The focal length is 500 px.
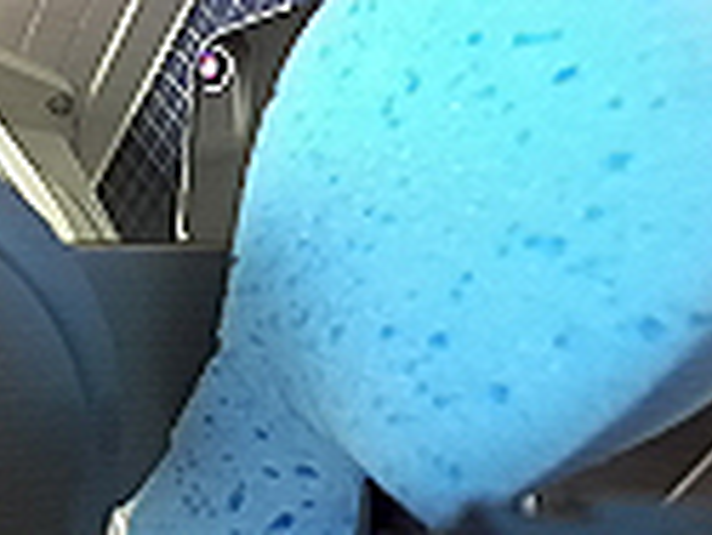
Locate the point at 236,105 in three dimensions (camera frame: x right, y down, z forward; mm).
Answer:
(-138, -187, 566)

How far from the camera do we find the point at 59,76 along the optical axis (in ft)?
2.94

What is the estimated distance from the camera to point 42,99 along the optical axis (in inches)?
34.74

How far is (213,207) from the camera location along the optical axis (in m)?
0.57

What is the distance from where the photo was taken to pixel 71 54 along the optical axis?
2.895ft

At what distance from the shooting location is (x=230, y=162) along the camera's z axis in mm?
565

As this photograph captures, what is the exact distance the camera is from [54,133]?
0.93 metres

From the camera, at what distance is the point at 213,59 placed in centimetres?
57.8

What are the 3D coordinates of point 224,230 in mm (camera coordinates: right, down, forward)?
(-150, -42, 558)

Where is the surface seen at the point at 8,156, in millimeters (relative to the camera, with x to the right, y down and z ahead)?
(-487, -156, 664)

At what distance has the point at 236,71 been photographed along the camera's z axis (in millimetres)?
567

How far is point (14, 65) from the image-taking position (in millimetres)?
830
